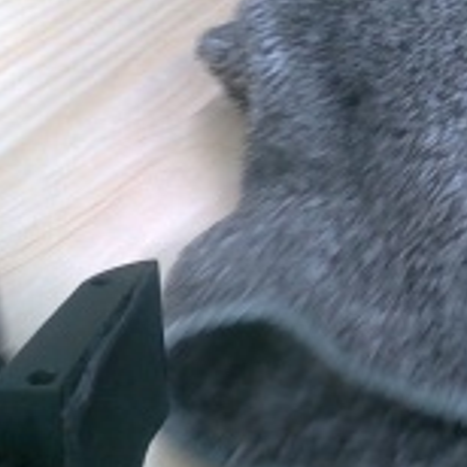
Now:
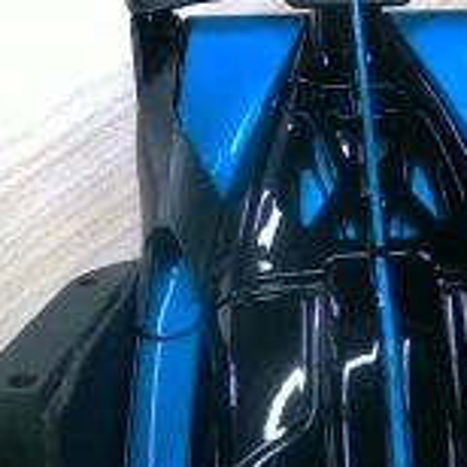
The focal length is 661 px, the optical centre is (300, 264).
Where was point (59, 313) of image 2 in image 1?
on the gripper
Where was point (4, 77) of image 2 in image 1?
out of view
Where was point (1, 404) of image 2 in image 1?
on the gripper
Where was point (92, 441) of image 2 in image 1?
on the gripper
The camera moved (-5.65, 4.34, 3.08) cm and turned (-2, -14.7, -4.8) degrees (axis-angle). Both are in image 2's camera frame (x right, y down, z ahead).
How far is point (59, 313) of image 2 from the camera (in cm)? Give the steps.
Same point in image 1: it moves with the camera, so can't triangulate
Depth: about 7.5 cm
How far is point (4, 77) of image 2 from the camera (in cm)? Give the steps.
Same point in image 1: out of view, so can't triangulate
Depth: about 13.7 cm
